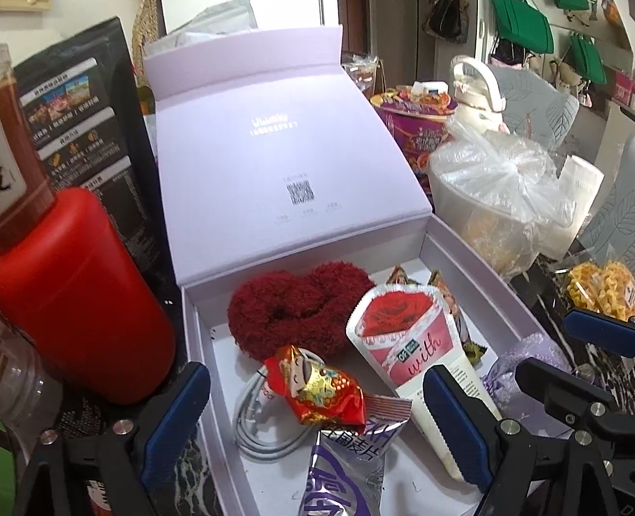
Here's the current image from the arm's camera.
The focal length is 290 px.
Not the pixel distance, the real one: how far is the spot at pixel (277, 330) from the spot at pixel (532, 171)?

About 28.2 cm, straight-line.

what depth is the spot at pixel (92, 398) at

I'd say 14.8 cm.

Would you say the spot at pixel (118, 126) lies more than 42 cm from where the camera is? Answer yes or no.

No

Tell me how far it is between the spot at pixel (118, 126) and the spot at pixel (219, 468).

roughly 26.1 cm

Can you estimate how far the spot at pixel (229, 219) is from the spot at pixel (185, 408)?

Just about 15.9 cm.

